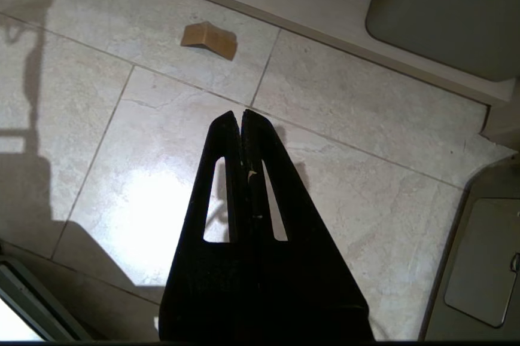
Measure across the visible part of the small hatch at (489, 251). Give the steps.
Physical size ~ 16.0 cm
Endpoints: (471, 316), (505, 198)
Apparent size = sqrt((505 - 471)**2 + (316 - 198)**2) = 123 px
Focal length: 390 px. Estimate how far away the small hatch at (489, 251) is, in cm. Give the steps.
Distance = focal length * physical size / apparent size = 390 * 16.0 / 123 = 50.7 cm
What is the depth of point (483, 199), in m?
0.550
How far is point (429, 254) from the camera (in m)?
0.589
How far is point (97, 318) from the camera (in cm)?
56.9
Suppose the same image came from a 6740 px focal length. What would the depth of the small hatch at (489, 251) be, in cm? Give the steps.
Distance = focal length * physical size / apparent size = 6740 * 16.0 / 123 = 876.7 cm
